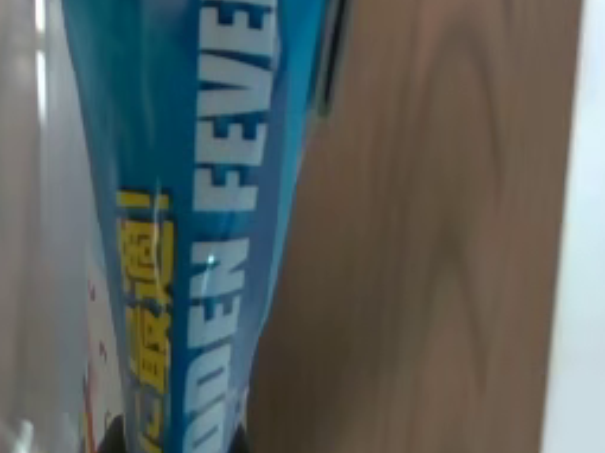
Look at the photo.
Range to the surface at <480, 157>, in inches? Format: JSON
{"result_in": 16.1}
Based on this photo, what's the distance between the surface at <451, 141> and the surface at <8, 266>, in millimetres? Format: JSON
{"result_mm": 229}
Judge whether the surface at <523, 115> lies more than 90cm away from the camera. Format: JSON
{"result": false}
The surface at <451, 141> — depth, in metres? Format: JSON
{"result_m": 0.393}
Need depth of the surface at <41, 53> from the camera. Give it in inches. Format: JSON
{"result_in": 9.5}
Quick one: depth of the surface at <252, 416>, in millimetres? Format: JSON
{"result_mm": 344}
